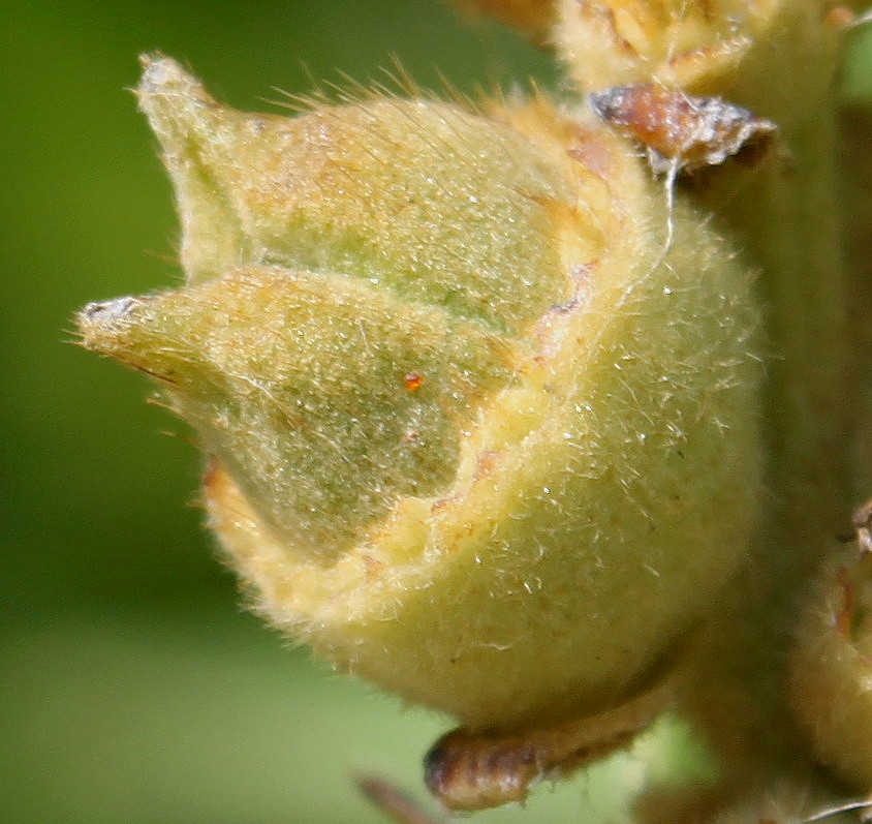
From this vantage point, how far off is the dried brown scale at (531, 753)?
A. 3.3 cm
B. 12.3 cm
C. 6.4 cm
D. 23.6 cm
A
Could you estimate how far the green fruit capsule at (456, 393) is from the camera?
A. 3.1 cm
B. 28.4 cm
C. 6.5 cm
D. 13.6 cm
A
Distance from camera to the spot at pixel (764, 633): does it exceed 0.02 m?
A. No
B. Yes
B
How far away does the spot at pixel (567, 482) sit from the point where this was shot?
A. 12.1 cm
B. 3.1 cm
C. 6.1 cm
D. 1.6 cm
B
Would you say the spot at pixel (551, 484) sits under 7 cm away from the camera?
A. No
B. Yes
B
